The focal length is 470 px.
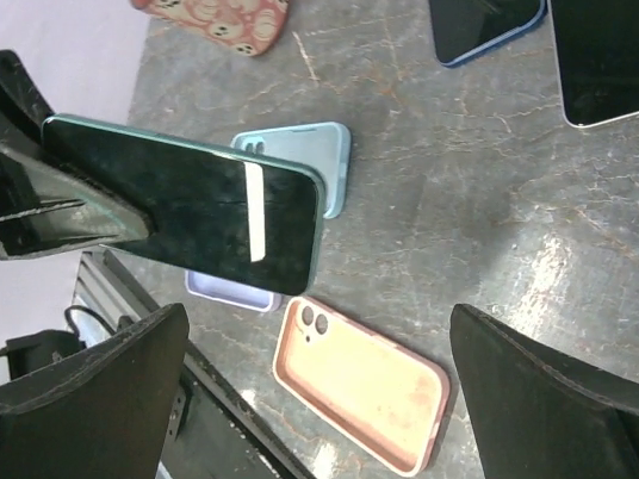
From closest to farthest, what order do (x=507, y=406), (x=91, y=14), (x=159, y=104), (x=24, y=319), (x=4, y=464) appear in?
(x=4, y=464), (x=507, y=406), (x=159, y=104), (x=91, y=14), (x=24, y=319)

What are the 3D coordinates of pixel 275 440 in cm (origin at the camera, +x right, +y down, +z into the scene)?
(-3.8, 17.4, 40.0)

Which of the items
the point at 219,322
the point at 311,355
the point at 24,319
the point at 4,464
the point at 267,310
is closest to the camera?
the point at 4,464

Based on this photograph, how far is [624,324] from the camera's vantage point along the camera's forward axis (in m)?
0.224

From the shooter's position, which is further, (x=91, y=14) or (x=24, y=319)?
(x=24, y=319)

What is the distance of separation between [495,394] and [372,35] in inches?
12.44

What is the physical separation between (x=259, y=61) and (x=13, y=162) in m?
0.282

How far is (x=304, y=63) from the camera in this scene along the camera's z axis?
415 mm

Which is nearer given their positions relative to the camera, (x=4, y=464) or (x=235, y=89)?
(x=4, y=464)

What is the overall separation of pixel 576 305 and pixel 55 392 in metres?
0.241

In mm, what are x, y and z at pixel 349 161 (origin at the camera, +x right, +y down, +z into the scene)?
(24, -61, 365)

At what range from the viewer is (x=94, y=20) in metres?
0.679

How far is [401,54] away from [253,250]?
7.81 inches

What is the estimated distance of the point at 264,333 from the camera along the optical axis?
421mm

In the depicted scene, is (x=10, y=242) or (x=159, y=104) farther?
(x=159, y=104)

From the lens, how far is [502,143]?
277 mm

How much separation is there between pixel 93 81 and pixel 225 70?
1.023 ft

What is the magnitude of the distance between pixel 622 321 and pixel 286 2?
37.4cm

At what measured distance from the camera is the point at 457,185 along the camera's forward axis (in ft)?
0.971

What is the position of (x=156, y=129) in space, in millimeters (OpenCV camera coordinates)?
(-215, -145, 619)

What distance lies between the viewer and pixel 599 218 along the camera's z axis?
0.236m

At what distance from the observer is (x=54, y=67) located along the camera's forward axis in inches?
26.16

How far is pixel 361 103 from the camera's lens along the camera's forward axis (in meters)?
0.361
